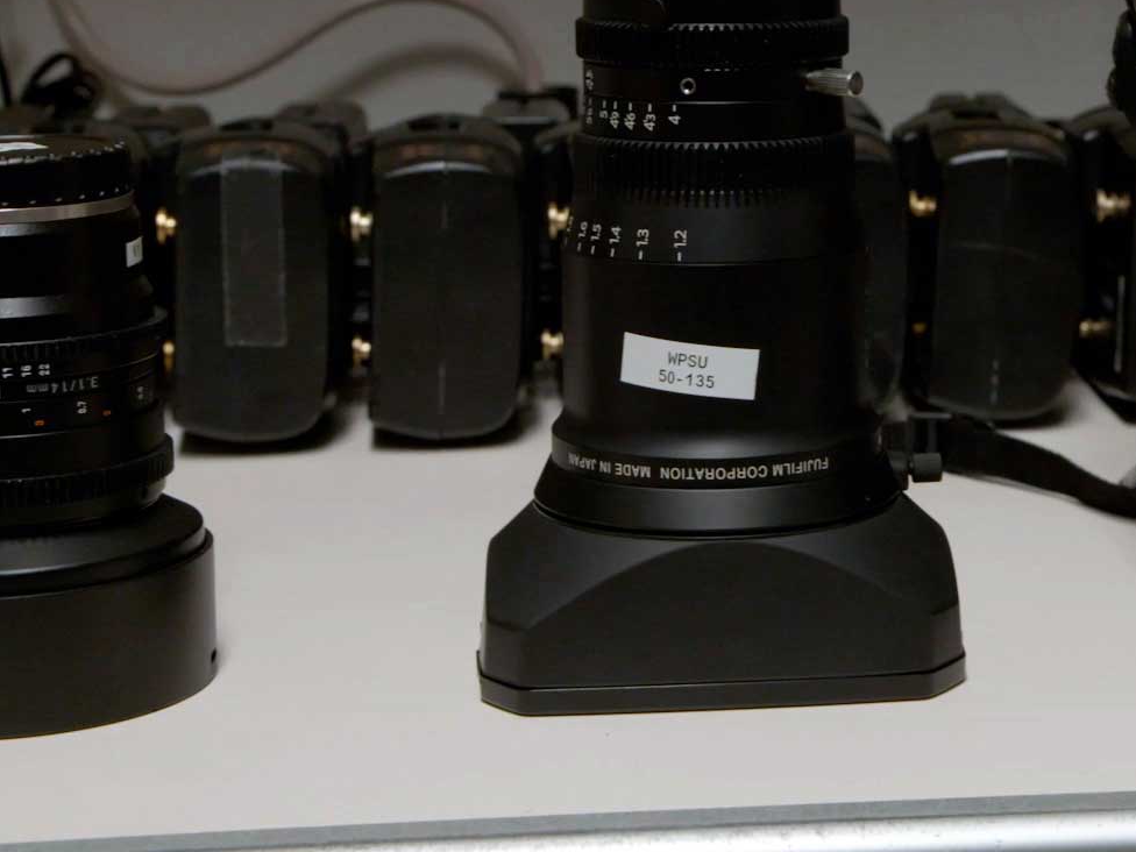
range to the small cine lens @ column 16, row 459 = 0.834 metres
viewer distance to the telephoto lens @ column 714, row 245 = 0.857 metres
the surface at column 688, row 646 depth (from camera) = 0.850 metres
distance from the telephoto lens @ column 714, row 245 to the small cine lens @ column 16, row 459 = 0.184 metres
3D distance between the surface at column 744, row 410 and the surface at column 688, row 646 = 0.063 metres
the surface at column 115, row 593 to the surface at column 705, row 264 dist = 0.171 metres
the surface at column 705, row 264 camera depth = 0.857 metres
